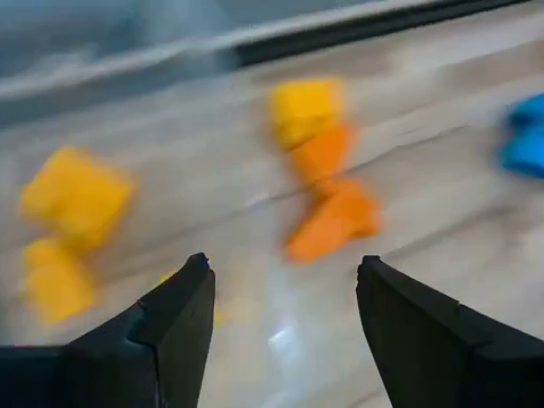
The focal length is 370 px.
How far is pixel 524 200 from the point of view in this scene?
44.5cm

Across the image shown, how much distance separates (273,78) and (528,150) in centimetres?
29.3

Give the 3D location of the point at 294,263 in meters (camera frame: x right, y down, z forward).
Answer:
(0.021, 0.058, 0.357)

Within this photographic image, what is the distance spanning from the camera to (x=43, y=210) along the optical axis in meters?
0.253

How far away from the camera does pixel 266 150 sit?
367 mm

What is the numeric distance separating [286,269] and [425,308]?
28.5cm

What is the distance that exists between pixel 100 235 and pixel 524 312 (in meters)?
0.449

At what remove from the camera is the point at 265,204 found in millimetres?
359

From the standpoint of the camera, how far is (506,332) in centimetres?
6.5

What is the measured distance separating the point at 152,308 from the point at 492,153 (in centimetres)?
47.4

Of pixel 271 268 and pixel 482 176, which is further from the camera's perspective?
pixel 482 176

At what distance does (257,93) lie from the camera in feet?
1.227

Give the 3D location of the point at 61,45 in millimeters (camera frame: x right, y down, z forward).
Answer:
(-194, -146, 327)

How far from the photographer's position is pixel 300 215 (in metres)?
0.366

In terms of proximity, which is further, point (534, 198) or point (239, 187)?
point (534, 198)

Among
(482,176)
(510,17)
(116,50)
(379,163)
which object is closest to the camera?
(116,50)

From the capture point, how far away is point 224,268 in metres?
0.339
